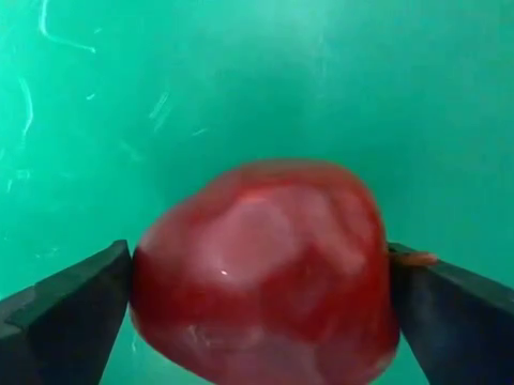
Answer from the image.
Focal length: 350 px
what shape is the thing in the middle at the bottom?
it's roundish and a bit lumpy, with a blunt, uneven outline.
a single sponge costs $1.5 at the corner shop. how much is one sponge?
$1.5
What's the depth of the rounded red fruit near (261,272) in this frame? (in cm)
Approx. 8.3 centimetres.
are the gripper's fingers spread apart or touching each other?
they're spread apart, with an object between them.
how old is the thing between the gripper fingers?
can't tell from the photo
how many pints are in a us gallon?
there are 8 pints in a us gallon.
